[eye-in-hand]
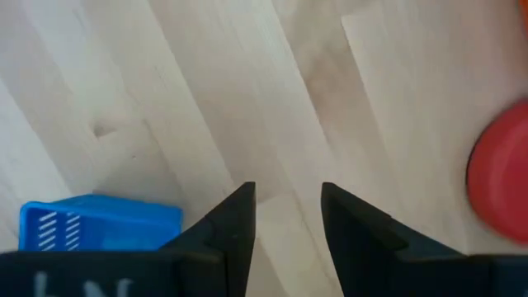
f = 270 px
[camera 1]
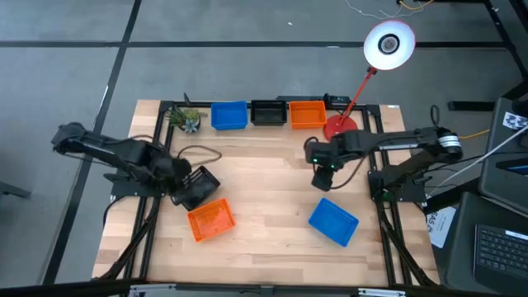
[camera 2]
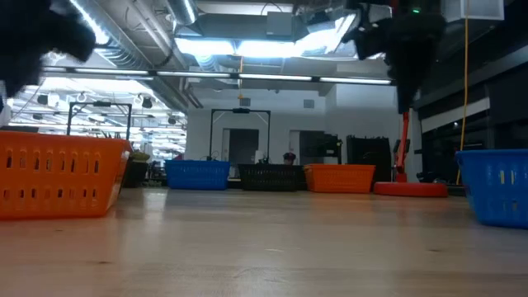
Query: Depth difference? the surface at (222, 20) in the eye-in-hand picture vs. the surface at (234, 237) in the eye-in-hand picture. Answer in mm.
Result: 150 millimetres
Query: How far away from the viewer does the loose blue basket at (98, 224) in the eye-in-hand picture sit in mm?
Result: 242 millimetres
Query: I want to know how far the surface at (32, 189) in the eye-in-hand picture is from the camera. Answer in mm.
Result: 234 millimetres
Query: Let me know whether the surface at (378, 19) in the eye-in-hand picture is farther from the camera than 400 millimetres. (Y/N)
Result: N
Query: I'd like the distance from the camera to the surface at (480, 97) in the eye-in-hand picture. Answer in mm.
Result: 233 millimetres
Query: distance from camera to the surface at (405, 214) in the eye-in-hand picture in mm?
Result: 251 millimetres
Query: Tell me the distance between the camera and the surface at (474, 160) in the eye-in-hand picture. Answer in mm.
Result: 240 millimetres
